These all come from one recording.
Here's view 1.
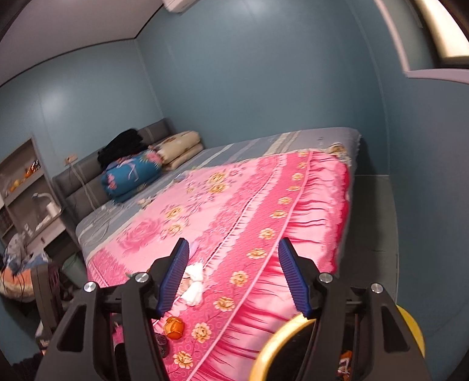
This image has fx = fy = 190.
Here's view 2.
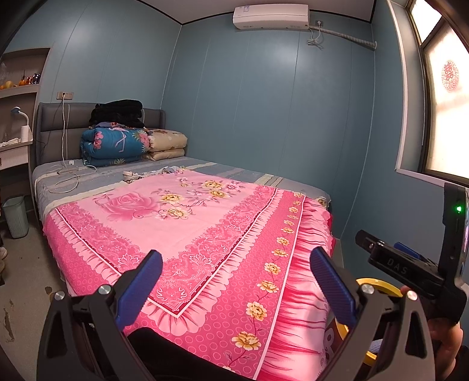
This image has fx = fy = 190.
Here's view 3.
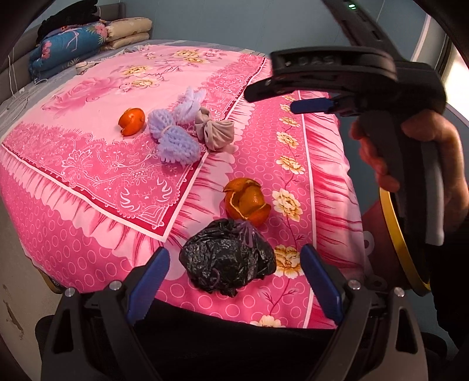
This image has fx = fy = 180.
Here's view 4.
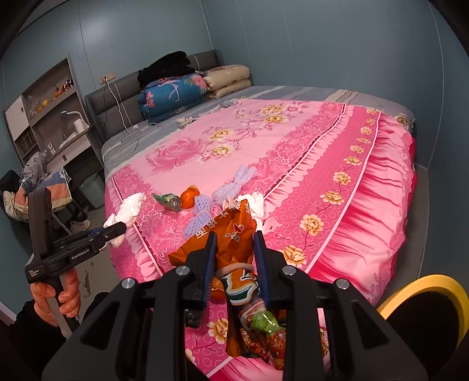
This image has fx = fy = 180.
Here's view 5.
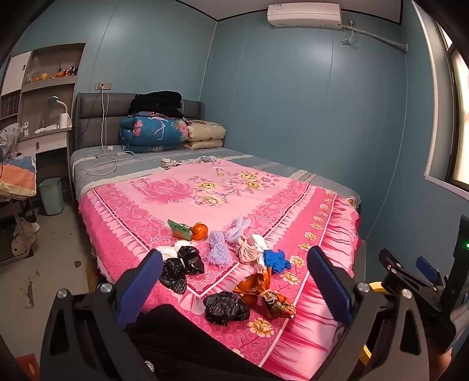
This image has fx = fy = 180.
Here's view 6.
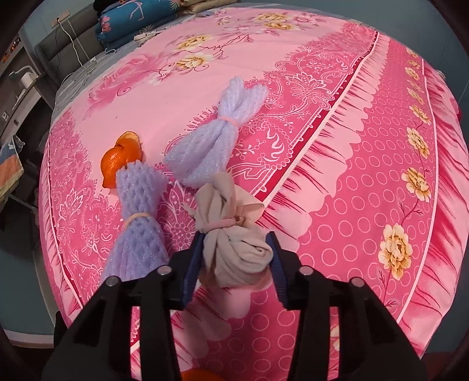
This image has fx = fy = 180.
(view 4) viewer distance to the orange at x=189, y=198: 45 cm
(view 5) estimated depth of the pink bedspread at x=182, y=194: 83 cm
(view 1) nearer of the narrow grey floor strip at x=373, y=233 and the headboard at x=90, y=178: The narrow grey floor strip
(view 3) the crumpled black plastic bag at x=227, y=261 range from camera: 13 cm
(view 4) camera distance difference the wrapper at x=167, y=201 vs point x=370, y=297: 23 cm
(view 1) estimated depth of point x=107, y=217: 137 cm
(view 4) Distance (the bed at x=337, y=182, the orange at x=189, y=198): 38 cm
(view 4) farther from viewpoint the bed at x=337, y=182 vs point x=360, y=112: Point x=360, y=112
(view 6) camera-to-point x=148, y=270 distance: 11 cm
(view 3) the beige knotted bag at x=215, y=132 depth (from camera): 26 cm
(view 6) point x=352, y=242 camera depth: 13 cm
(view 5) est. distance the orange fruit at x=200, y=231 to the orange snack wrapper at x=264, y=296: 29 cm
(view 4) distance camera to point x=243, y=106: 110 cm
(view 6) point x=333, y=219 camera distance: 14 cm
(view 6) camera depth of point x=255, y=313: 11 cm
